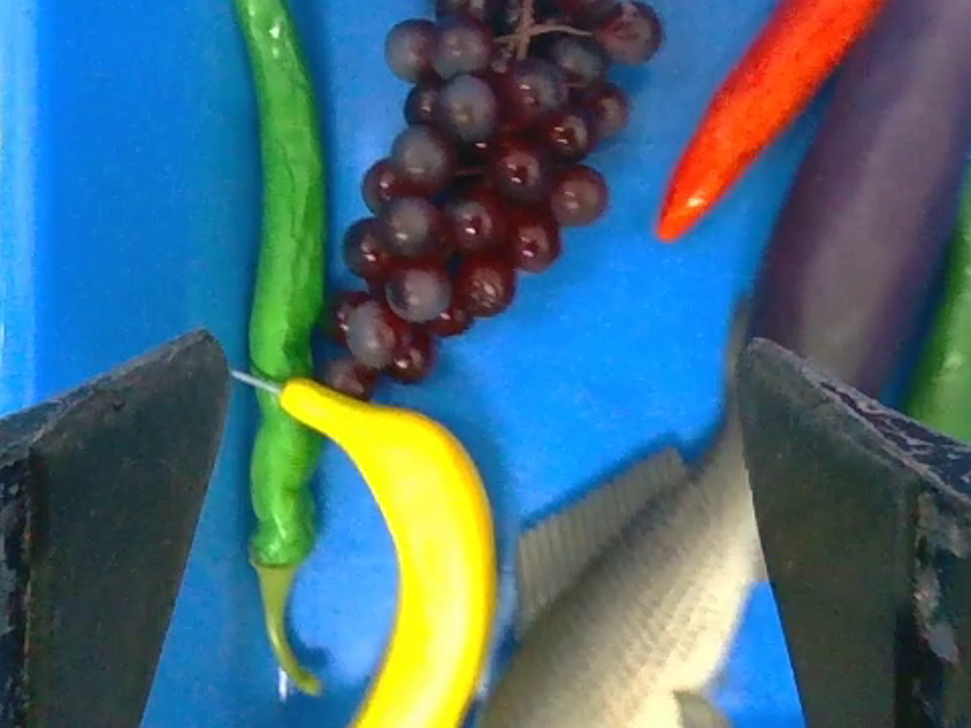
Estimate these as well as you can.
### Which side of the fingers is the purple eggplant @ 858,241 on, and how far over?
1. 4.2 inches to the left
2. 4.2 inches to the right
2

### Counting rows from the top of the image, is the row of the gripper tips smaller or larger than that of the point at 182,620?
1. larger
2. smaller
2

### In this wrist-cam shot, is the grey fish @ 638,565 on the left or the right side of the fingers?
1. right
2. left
1

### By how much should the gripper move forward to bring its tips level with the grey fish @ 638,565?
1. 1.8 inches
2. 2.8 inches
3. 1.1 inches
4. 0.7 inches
4

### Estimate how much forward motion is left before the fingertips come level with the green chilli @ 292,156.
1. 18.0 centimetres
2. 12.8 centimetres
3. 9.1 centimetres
2

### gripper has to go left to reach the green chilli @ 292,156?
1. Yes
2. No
1

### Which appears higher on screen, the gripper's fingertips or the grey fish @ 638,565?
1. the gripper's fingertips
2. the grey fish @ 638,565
1

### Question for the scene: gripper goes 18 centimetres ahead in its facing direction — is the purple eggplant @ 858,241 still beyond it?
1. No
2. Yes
1

